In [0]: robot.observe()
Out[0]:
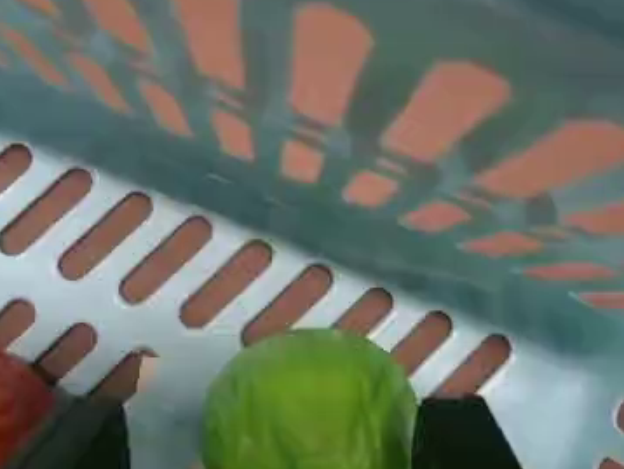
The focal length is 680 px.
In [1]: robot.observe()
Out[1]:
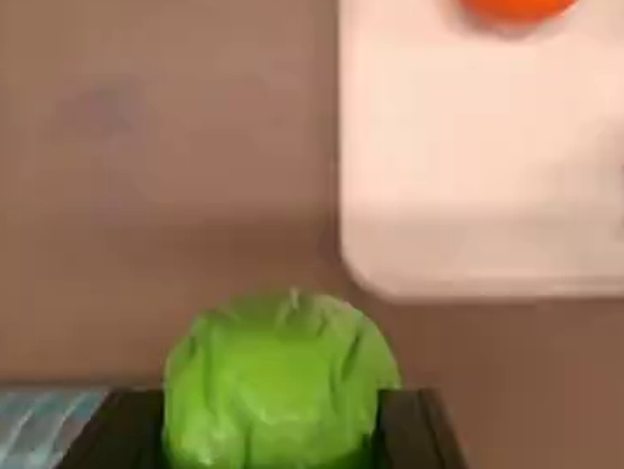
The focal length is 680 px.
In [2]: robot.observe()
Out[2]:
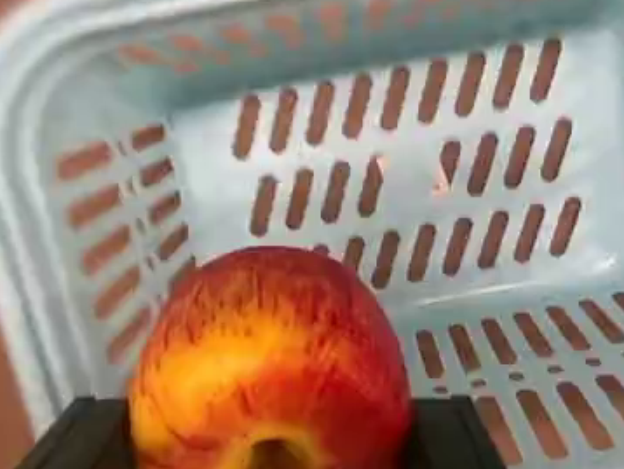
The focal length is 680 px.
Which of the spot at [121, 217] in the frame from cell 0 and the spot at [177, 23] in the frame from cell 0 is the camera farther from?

spot at [121, 217] in the frame from cell 0

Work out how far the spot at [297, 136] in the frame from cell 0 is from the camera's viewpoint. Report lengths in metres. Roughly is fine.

0.15

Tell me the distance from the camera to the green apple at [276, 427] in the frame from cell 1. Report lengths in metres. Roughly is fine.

0.12

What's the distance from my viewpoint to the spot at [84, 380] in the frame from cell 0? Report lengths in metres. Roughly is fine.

0.22

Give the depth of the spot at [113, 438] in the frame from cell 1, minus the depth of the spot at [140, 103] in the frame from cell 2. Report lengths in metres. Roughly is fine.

-0.21

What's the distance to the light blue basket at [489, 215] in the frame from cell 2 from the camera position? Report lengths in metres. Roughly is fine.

0.40

